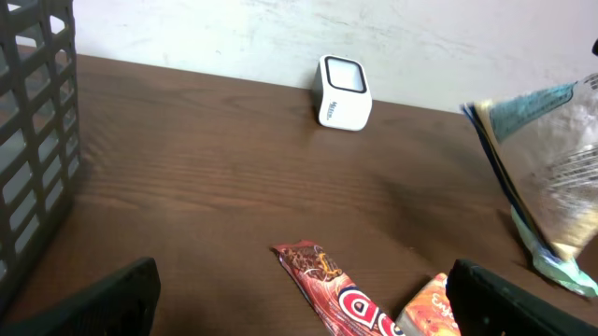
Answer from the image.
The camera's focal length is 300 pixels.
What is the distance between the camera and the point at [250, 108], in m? 0.504 m.
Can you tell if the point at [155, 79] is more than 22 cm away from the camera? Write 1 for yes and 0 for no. 1
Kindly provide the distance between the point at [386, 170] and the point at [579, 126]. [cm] 26.7 cm.
